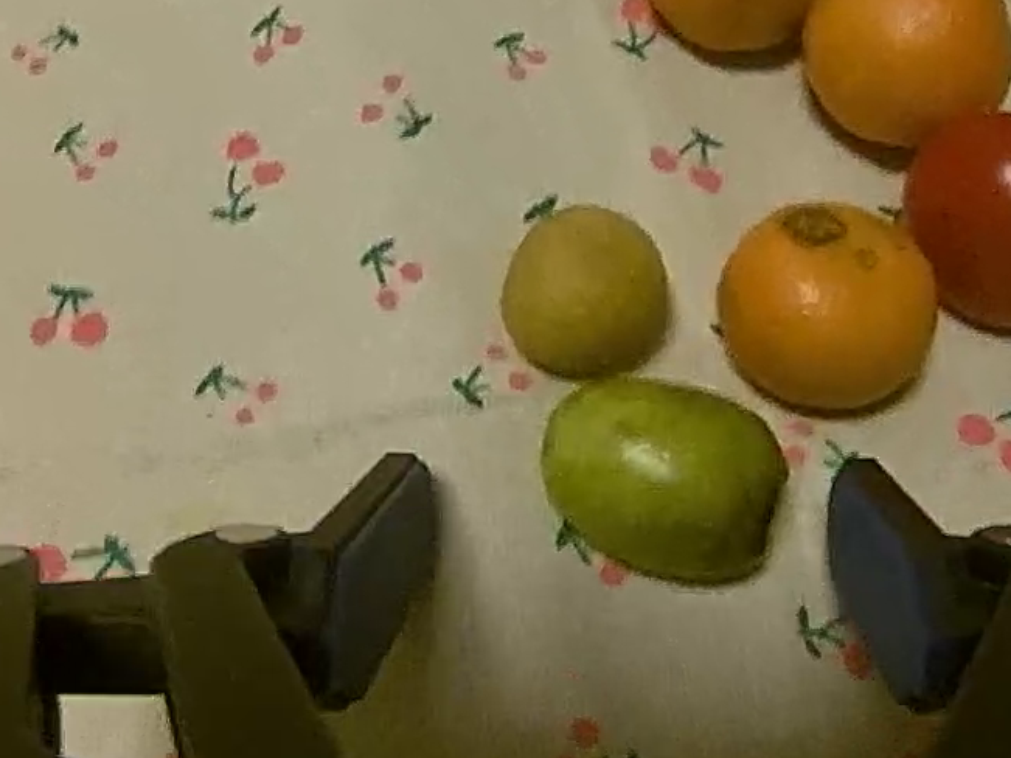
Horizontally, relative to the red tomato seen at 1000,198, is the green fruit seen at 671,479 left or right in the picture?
left

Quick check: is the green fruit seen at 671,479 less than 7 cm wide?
Yes

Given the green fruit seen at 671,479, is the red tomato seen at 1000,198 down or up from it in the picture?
up

